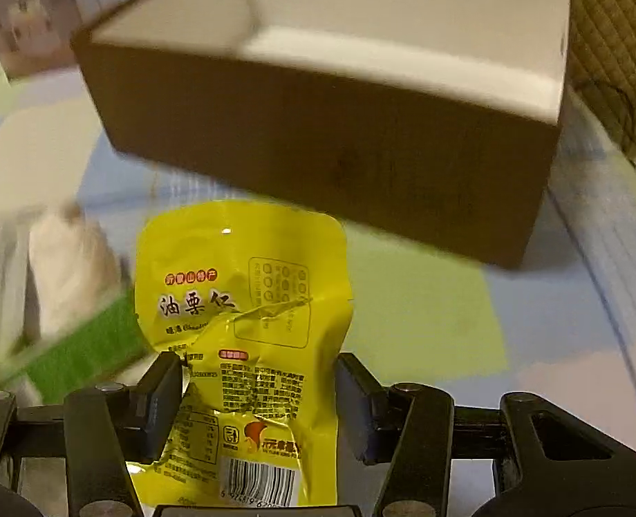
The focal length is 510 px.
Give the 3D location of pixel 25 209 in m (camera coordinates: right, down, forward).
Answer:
(-0.245, -0.040, 0.385)

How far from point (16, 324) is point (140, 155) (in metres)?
0.179

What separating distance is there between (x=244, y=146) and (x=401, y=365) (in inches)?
6.78

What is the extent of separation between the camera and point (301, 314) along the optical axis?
0.138 m

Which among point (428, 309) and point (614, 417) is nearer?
point (614, 417)

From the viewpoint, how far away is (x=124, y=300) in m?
0.249

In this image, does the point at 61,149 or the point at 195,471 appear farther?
the point at 61,149

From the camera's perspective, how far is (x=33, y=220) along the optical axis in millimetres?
375

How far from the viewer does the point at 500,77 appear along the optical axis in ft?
1.449

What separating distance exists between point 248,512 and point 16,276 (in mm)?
305

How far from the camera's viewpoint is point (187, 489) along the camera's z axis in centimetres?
12.1

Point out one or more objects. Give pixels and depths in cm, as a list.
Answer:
- yellow snack pouch (240, 287): 13.7 cm

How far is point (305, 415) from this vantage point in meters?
0.129

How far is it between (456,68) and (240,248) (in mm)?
394

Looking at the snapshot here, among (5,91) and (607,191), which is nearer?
(607,191)

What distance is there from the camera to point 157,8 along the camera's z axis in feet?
1.318

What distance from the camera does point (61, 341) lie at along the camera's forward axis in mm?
232

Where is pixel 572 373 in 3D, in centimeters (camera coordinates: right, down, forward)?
(14.4, 6.4, 26.1)
